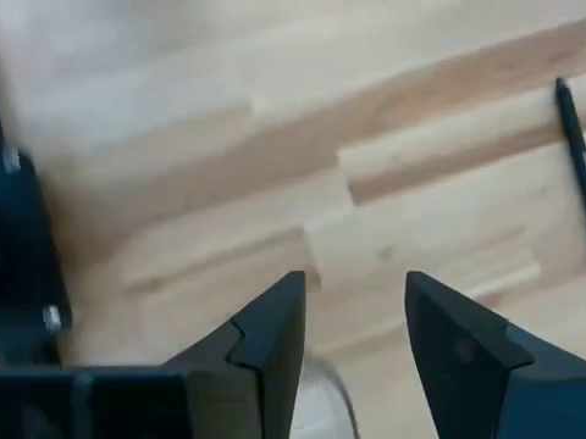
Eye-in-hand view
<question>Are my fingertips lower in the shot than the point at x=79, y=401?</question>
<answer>No.</answer>
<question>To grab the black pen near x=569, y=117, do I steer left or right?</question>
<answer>right</answer>
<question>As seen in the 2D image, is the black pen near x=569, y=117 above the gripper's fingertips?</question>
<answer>Yes.</answer>
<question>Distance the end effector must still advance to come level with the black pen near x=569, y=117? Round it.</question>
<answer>About 21cm.</answer>
